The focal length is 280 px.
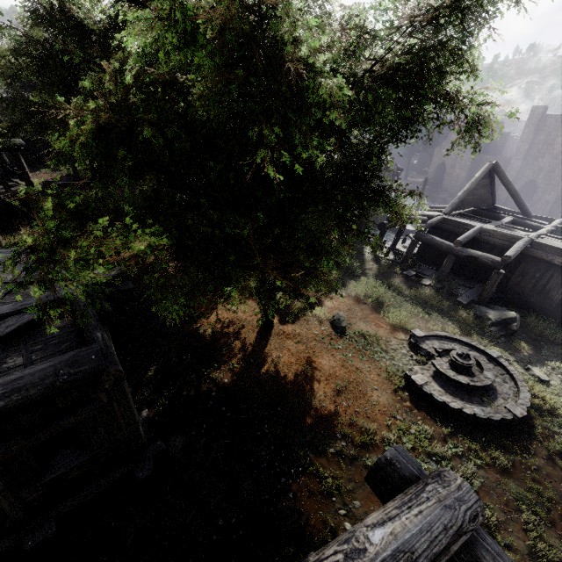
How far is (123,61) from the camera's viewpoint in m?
9.85

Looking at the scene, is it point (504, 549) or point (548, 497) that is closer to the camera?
point (504, 549)

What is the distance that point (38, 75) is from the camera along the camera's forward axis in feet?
35.4

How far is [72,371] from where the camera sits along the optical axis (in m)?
4.60

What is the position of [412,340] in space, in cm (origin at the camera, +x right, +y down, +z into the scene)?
(535, 242, 1145)

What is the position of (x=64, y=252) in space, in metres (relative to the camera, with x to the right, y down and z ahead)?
(-2.90, -0.38, 3.76)

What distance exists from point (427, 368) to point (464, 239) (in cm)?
847

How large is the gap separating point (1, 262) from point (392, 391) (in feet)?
33.2

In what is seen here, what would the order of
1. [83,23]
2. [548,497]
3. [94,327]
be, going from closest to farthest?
[94,327], [548,497], [83,23]

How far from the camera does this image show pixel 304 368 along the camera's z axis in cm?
977

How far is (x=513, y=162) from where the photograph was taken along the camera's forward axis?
1453 inches

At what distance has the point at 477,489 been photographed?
6992 mm

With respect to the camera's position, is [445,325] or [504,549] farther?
[445,325]

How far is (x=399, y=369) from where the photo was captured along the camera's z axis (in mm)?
10297

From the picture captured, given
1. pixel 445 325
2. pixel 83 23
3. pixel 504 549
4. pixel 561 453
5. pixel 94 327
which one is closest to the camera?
pixel 94 327

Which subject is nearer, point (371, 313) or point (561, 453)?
point (561, 453)

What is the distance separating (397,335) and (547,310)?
8839 millimetres

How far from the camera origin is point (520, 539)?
20.3 ft

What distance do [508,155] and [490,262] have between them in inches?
2111

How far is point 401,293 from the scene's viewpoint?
50.5ft

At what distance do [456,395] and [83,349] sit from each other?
33.9ft

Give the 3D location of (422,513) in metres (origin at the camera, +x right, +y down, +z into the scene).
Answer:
(0.92, 1.51, 1.83)

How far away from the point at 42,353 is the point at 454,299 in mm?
16705
